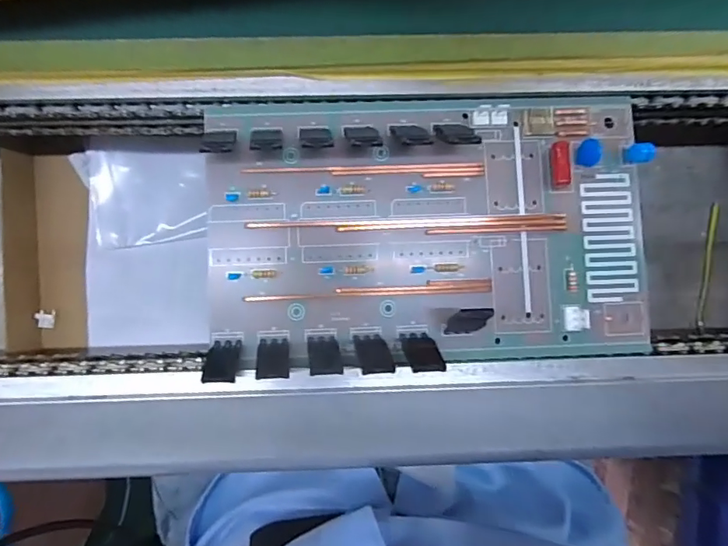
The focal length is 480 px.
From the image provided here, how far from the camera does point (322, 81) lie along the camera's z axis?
9.34 inches

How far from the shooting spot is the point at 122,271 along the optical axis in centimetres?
30.4

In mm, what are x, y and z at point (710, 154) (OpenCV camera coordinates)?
(258, -91, 394)

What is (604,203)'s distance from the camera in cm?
26.5

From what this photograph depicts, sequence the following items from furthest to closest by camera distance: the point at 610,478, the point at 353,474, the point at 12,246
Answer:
the point at 610,478 > the point at 353,474 > the point at 12,246

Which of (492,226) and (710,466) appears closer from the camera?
(492,226)

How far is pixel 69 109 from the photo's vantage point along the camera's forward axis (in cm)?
22.7

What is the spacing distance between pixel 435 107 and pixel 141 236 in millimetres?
204

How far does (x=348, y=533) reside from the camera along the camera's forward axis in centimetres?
24.5

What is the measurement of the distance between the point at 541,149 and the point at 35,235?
0.323 meters

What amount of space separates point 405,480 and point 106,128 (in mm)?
304

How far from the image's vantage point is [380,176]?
9.69 inches

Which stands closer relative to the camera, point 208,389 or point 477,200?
point 208,389

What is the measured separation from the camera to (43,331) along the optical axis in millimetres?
310

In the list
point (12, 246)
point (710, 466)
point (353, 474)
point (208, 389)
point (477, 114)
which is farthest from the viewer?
point (710, 466)

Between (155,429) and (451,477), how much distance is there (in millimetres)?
218

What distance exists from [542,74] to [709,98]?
9.7 cm

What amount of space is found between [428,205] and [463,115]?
2.02 inches

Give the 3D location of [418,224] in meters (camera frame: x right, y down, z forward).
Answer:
(0.026, -0.026, 0.250)

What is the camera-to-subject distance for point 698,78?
10.53 inches

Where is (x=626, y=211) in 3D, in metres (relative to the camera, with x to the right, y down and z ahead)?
(0.134, -0.033, 0.267)

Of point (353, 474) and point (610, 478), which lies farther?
point (610, 478)

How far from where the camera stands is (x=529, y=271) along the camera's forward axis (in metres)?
0.258
